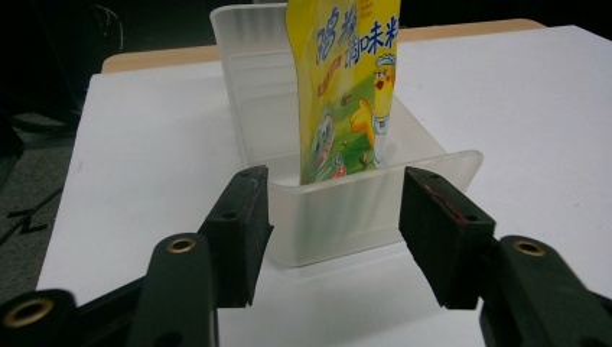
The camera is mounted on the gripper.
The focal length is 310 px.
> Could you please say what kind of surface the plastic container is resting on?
A white tabletop.
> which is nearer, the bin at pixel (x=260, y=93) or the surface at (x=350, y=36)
The surface at (x=350, y=36).
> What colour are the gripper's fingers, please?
The gripper's fingers are black.
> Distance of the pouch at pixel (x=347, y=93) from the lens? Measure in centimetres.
19.1 centimetres.
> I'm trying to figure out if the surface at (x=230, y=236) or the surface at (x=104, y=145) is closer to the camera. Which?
The surface at (x=230, y=236).
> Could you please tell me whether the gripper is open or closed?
It is open.
